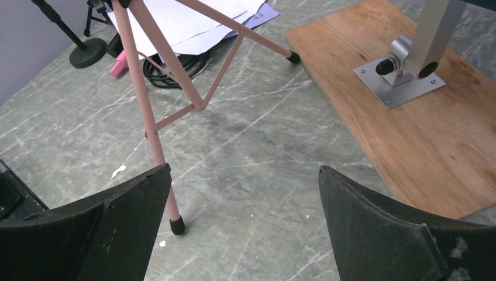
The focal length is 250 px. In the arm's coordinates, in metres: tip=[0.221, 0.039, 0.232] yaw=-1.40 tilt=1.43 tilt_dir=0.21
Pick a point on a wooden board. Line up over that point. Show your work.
Wooden board: at (426, 140)
Going straight down, the gripper lands at: (289, 242)
Error right in the image ≈ 0.201 m
Error up in the image ≈ 0.124 m
Image right, in the arm's axes = (cos(yaw), sin(yaw)) = (cos(-1.40), sin(-1.40)) = (0.170, -0.985)
Image up, in the arm's axes = (-sin(yaw), cos(yaw)) = (0.985, 0.170)
Move = error right × image right + error up × image up = 0.201 × (0.170, -0.985) + 0.124 × (0.985, 0.170) = (0.156, -0.177) m
New position = tip + move = (0.221, 0.039) + (0.156, -0.177) = (0.377, -0.138) m
Distance to move = √(0.156² + (-0.177)²) = 0.236 m
Lined up before moving (within 0.02 m)? 0.236 ≥ 0.02, so no
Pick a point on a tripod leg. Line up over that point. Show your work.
Tripod leg: at (121, 13)
Going straight down, the gripper lands at: (289, 242)
Error right in the image ≈ -0.137 m
Error up in the image ≈ 0.192 m
Image right, in the arm's axes = (cos(yaw), sin(yaw)) = (cos(-1.40), sin(-1.40)) = (0.170, -0.985)
Image up, in the arm's axes = (-sin(yaw), cos(yaw)) = (0.985, 0.170)
Move = error right × image right + error up × image up = -0.137 × (0.170, -0.985) + 0.192 × (0.985, 0.170) = (0.166, 0.168) m
New position = tip + move = (0.221, 0.039) + (0.166, 0.168) = (0.387, 0.207) m
Distance to move = √(0.166² + 0.168²) = 0.236 m
Lined up before moving (within 0.02 m)? 0.236 ≥ 0.02, so no
